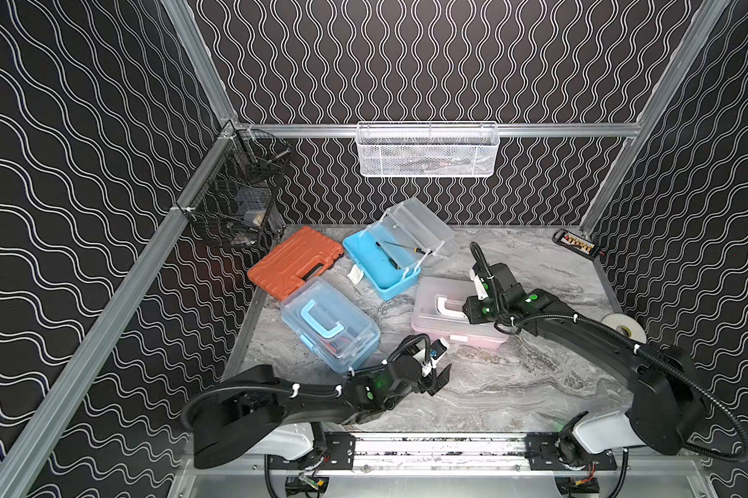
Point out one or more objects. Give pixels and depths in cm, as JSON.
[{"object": "red tool case", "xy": [312, 252], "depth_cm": 107.8}, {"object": "black green screwdriver", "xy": [380, 246], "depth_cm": 106.0}, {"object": "thin yellow screwdriver", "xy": [416, 250], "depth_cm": 104.2}, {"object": "black bit set case", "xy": [571, 241], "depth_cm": 116.4}]
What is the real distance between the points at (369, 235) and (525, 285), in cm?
55.1
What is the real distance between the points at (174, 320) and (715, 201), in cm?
163.9
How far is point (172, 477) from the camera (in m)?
0.728
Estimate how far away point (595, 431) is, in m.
0.598
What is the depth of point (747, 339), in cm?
63.5
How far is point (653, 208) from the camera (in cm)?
125.3
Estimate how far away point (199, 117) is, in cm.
82.1
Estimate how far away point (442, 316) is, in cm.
85.1
